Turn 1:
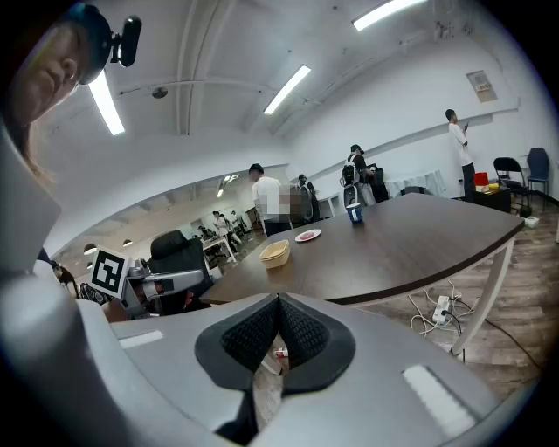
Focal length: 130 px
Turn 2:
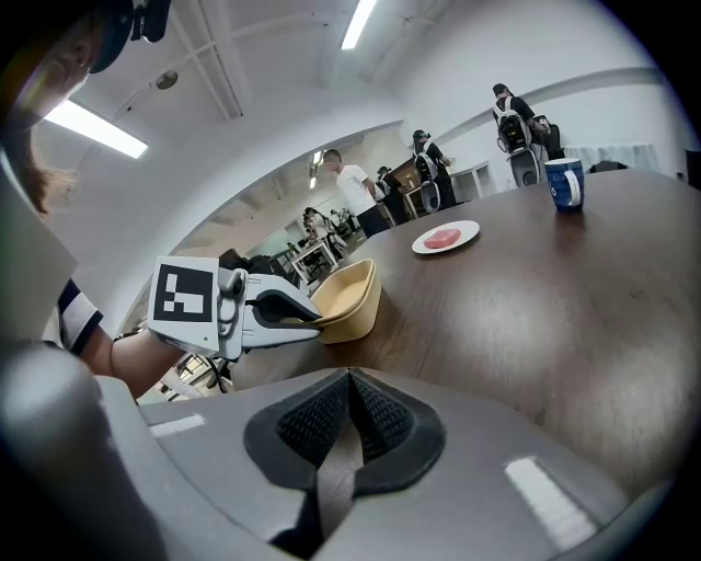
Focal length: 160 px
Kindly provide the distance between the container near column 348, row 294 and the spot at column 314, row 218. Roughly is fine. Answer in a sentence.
The distance from the container near column 348, row 294 to the spot at column 314, row 218 is 3.7 m.

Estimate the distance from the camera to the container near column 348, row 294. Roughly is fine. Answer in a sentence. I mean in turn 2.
Measured from the camera, the container near column 348, row 294 is 0.3 m away.

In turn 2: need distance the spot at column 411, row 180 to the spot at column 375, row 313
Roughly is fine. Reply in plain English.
Straight-line distance, the spot at column 411, row 180 to the spot at column 375, row 313: 4.4 m.

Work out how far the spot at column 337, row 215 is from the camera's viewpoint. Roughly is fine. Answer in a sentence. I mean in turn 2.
Seen from the camera, the spot at column 337, row 215 lies at a depth of 4.4 m.

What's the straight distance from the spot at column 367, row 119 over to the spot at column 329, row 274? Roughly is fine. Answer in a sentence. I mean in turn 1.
The distance from the spot at column 367, row 119 to the spot at column 329, row 274 is 3.5 m.

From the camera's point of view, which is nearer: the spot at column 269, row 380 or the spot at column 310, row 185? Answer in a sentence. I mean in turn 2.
Comparing how far the spot at column 269, row 380 and the spot at column 310, row 185 are from the camera, the nearer is the spot at column 269, row 380.

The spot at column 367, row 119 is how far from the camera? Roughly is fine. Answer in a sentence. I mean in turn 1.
The z-distance from the camera to the spot at column 367, row 119 is 2.1 m.

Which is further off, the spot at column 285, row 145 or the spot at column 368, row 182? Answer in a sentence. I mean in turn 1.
Measured from the camera, the farther of the spot at column 285, row 145 and the spot at column 368, row 182 is the spot at column 285, row 145.

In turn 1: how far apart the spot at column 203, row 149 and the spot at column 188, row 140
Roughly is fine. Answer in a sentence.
The segment joining the spot at column 203, row 149 and the spot at column 188, row 140 has a length of 0.4 m.

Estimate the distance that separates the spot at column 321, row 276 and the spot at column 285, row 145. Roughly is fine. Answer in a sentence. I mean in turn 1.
distance from the spot at column 321, row 276 to the spot at column 285, row 145 is roughly 4.7 m

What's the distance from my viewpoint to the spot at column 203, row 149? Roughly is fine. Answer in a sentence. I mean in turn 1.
In camera coordinates, the spot at column 203, row 149 has a depth of 2.6 m.

